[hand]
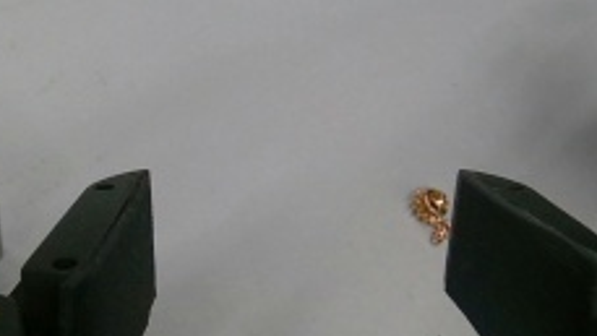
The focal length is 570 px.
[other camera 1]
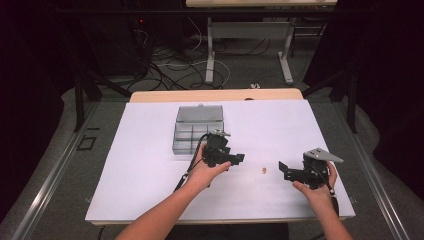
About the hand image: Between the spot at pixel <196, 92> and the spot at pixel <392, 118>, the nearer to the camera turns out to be the spot at pixel <196, 92>.
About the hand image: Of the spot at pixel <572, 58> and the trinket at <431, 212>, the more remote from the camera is the spot at pixel <572, 58>.
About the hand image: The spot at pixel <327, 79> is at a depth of 23.3 centimeters.
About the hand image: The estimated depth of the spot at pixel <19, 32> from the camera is 18.9 centimeters.
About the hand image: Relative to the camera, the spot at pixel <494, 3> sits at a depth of 30.4 centimeters.
